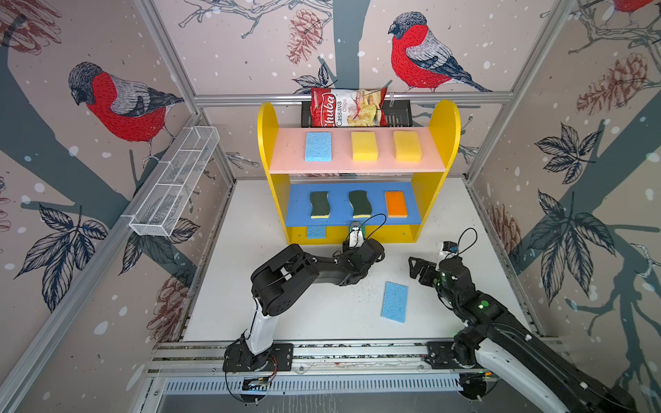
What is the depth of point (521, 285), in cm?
93.5
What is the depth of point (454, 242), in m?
0.73
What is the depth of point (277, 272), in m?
0.52
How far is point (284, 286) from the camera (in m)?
0.50
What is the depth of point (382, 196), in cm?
96.9
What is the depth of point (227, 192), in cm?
124.6
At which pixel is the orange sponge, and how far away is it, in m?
(396, 202), 0.933 m
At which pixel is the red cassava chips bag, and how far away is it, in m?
(330, 107), 0.889 m
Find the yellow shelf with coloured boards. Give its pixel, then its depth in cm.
(321, 181), 126.1 cm
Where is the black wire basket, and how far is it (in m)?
(397, 110), 0.956 m
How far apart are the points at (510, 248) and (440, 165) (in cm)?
56.7
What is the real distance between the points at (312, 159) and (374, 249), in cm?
31.1
